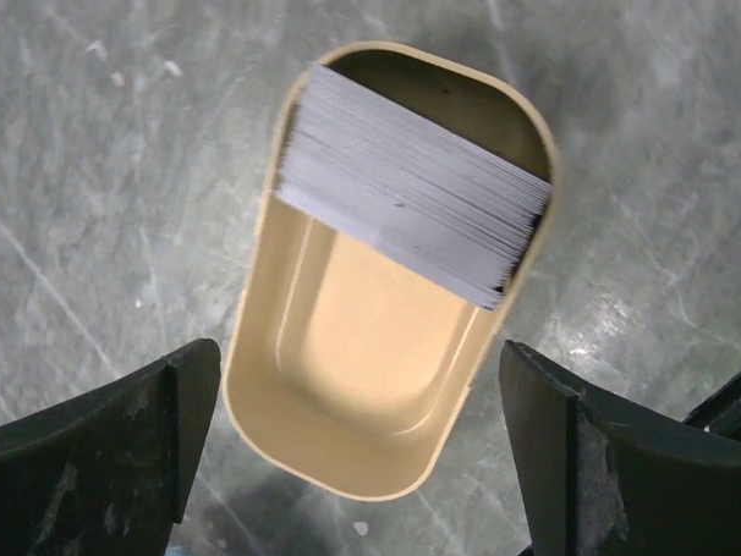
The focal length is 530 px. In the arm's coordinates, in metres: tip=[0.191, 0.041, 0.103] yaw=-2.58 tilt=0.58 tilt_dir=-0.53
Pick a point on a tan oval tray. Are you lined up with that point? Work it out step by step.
Tan oval tray: at (360, 347)
Where the gripper would land: (432, 257)
Offset right in the image ≈ -0.034 m
Offset up in the image ≈ -0.051 m
Image right, in the arm's axes = (cos(yaw), sin(yaw)) = (cos(-2.58), sin(-2.58)) = (-0.846, -0.533)
Image up, in the arm's axes = (-sin(yaw), cos(yaw)) = (0.533, -0.846)
Move = offset right × image right + offset up × image up = -0.034 × (-0.846, -0.533) + (-0.051) × (0.533, -0.846) = (0.002, 0.061) m
New position = tip + move = (0.191, 0.041) + (0.002, 0.061) = (0.193, 0.102) m
Length of the move = √(0.002² + 0.061²) = 0.061 m
Lined up (within 0.02 m)? 0.061 ≥ 0.02, so no
